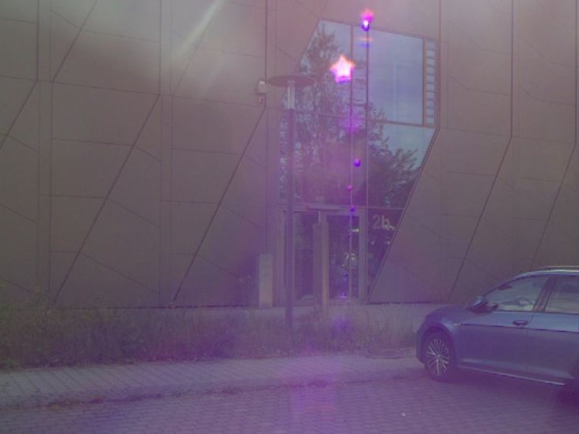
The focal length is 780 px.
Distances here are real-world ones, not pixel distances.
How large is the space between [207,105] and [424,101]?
6658 mm

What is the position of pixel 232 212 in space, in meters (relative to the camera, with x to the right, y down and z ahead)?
(-1.39, -0.09, 19.65)

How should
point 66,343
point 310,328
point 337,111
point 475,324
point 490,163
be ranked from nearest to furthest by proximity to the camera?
point 475,324
point 66,343
point 310,328
point 337,111
point 490,163

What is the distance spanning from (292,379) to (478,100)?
16.2 m

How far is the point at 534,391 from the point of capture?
880 centimetres

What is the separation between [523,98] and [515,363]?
1705cm

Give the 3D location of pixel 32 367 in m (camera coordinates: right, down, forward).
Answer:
(-3.18, 1.80, 9.91)

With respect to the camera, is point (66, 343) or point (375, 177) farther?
point (375, 177)

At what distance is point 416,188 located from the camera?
22122mm

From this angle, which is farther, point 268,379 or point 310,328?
point 310,328

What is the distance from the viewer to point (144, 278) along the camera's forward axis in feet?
61.1

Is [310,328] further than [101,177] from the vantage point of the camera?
No

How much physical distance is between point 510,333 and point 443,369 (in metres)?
1.28

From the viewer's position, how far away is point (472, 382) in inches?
364

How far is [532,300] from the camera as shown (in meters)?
8.30

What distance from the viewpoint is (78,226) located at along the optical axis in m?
18.1

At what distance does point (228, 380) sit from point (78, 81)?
440 inches

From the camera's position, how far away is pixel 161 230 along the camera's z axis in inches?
742

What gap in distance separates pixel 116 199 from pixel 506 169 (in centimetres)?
1195

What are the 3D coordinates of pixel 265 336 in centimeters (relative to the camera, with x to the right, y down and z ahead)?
(-34, 175, 1190)

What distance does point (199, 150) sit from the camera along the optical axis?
63.6ft

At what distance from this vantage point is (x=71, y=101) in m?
18.1

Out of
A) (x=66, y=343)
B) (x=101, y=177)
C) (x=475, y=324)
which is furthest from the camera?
(x=101, y=177)
